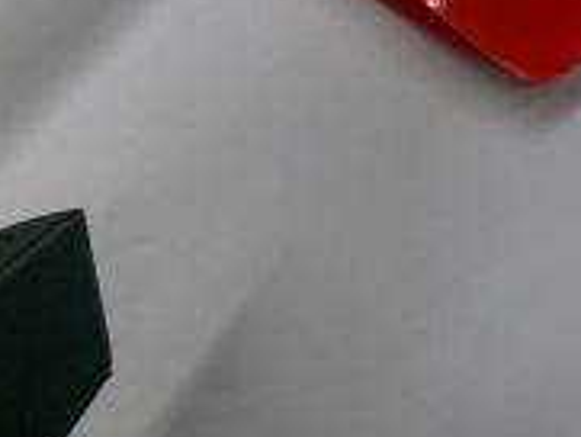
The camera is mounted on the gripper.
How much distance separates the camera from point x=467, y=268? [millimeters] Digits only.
110

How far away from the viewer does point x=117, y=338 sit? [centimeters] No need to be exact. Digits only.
12

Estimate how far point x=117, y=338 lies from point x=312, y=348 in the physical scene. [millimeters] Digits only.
35

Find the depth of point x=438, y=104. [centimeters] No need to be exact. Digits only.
12

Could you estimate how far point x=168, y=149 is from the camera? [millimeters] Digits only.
136

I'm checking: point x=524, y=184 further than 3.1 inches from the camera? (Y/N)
Y

